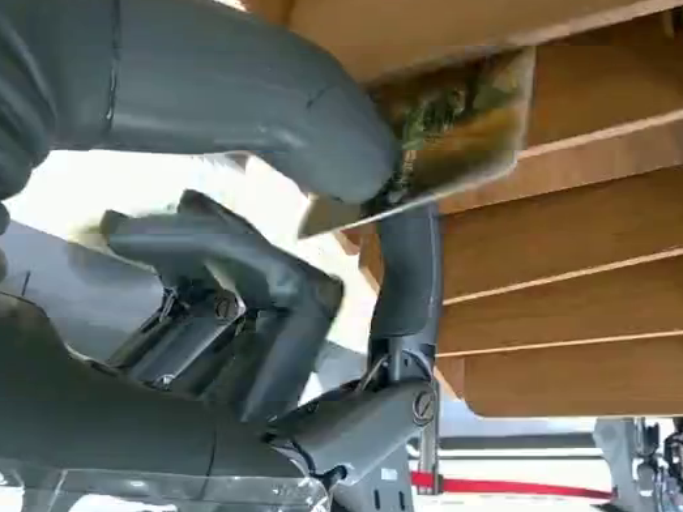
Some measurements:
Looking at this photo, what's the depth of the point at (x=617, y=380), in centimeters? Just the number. 20.0
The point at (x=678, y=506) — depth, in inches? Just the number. 67.7
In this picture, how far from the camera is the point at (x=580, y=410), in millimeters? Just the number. 205
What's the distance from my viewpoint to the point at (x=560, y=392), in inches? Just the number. 8.3
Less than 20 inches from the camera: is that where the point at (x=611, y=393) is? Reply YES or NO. YES.
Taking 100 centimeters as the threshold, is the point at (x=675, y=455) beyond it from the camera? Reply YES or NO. YES.
